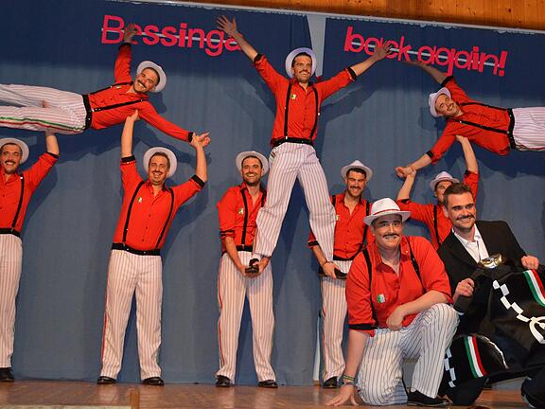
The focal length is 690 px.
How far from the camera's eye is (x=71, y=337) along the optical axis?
5.73m

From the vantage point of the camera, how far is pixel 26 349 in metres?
5.66

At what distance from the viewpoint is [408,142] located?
6382mm

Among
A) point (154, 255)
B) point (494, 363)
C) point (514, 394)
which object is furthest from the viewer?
point (154, 255)

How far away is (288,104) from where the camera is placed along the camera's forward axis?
19.4ft

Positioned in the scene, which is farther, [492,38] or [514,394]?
[492,38]

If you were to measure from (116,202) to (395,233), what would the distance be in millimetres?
3173

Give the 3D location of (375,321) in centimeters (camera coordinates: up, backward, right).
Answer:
(-63, -371, 55)

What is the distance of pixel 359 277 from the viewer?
3650mm

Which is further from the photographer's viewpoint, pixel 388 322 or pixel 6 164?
pixel 6 164

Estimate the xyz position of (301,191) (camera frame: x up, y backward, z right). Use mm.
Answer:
(113, -6116, 255)

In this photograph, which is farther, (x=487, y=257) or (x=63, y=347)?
(x=63, y=347)

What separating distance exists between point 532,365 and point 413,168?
315 centimetres

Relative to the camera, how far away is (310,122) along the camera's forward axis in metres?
5.92

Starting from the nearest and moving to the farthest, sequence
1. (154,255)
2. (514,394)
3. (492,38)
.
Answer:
(514,394)
(154,255)
(492,38)

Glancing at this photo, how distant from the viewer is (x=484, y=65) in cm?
661

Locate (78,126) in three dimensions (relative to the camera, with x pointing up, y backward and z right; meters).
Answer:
(0.66, -5.91, -1.63)

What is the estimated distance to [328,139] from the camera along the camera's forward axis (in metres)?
6.29

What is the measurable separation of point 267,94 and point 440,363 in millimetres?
3534

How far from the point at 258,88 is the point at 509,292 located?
362 centimetres

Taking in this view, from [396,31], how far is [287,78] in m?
1.20

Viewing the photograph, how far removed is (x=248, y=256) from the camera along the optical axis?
220 inches

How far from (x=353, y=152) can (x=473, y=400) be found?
317cm
